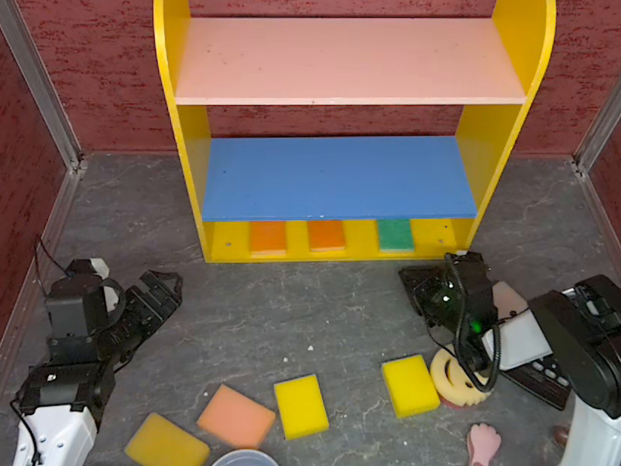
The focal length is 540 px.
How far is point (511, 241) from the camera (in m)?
1.098
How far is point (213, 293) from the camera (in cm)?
101.7
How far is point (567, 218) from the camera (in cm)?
114.2
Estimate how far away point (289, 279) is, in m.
1.032
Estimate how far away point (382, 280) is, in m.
1.038
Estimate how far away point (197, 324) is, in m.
0.967
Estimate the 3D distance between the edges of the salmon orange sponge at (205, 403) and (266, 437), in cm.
11.0
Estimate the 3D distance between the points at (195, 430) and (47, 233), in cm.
57.5
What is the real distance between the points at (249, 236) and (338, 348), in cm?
28.9
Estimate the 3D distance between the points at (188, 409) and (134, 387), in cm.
10.3
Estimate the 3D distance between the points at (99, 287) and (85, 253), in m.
0.477
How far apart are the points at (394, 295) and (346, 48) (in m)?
0.465
